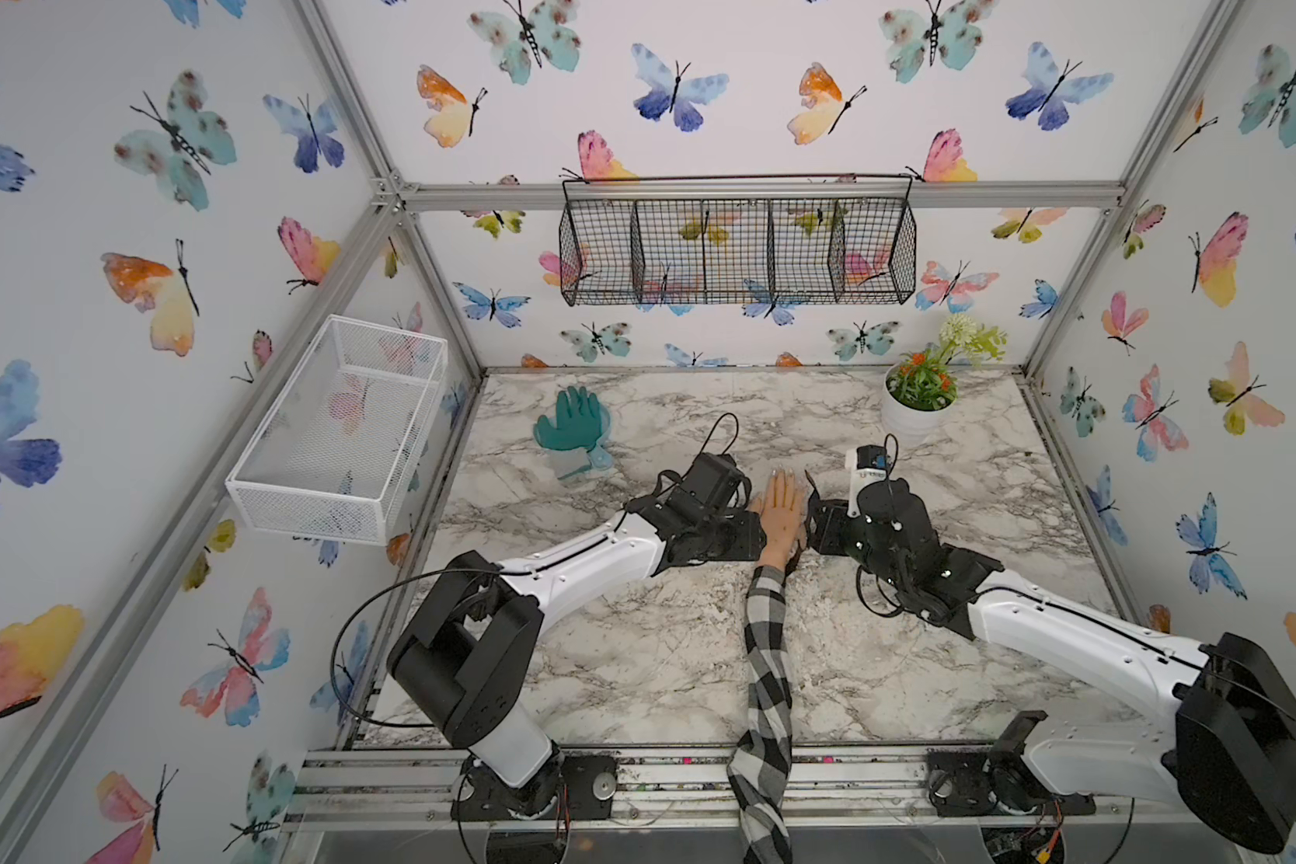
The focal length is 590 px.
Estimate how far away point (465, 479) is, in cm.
106.9
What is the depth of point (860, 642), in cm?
88.0
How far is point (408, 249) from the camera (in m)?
1.010
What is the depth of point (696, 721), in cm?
80.9
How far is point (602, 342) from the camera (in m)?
1.226
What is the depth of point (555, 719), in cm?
81.4
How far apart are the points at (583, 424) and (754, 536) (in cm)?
48.6
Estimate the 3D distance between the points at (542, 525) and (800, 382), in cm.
57.9
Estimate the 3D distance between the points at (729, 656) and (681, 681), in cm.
7.7
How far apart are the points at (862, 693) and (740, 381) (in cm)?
63.5
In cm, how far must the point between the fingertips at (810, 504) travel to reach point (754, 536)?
9.8
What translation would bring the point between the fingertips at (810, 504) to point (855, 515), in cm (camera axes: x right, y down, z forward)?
4.2, 0.0, -9.8
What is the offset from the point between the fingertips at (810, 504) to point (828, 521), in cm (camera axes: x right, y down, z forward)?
0.6, 0.6, -11.0
